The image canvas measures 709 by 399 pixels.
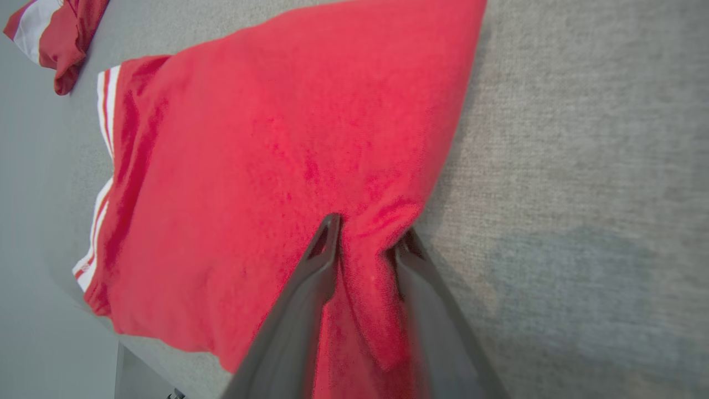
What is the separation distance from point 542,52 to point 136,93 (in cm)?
20.1

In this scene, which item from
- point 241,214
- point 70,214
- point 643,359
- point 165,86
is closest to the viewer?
point 643,359

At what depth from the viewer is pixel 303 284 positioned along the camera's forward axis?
2.78 inches

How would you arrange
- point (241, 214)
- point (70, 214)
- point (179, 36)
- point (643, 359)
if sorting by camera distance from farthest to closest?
1. point (70, 214)
2. point (179, 36)
3. point (241, 214)
4. point (643, 359)

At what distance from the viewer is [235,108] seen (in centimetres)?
12.4

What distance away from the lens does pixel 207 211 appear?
0.127 m

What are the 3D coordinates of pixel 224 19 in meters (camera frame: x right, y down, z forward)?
(-0.087, -0.121, 0.180)

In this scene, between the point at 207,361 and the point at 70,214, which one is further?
the point at 70,214

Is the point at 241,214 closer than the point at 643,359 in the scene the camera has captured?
No

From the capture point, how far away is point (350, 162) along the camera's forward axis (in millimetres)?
98

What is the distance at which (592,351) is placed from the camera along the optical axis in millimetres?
77

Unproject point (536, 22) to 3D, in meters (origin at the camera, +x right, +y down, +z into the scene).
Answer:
(0.064, -0.062, 0.093)

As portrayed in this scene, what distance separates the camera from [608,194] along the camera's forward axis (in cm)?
7.9

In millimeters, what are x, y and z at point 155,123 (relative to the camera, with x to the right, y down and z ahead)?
(-112, -42, 152)

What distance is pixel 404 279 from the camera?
78 millimetres

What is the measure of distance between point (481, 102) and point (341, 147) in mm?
53

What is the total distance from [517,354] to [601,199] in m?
0.055

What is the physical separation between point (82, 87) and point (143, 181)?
29.4 cm

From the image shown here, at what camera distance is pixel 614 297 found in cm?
7.6

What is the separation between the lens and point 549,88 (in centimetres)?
8.9

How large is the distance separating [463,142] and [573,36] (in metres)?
0.048

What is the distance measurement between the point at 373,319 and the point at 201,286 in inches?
3.46
